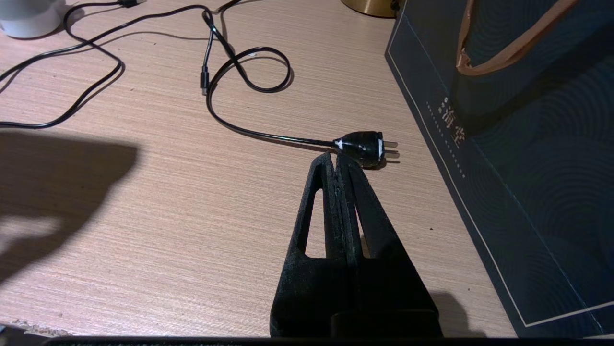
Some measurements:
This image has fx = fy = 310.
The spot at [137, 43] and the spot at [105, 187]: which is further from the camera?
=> I think the spot at [137, 43].
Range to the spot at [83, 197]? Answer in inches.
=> I'd say 9.0in.
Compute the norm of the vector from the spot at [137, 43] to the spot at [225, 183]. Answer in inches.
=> About 8.7in.
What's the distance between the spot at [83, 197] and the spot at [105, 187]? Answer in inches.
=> Best guess: 0.6in.
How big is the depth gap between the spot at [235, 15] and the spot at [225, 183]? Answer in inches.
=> The spot at [235, 15] is farther by 5.8in.
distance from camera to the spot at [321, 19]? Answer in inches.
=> The camera is 15.5in from the spot at [321, 19].
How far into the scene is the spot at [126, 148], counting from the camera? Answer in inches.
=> Close to 10.1in.
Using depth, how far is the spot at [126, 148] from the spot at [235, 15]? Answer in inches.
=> Just about 9.1in.
